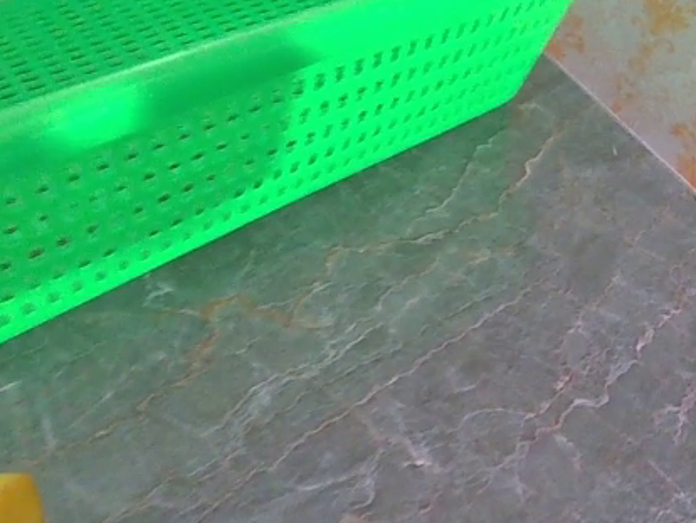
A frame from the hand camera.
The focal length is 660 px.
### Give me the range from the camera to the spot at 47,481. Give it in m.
0.179m or so.

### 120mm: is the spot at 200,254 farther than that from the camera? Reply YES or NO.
YES

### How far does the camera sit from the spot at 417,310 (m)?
0.225m.

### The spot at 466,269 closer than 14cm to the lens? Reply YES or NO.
NO

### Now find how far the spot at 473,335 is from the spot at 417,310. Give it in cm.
They're about 2.1cm apart.

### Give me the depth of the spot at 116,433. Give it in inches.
The camera is 7.5in from the spot at 116,433.

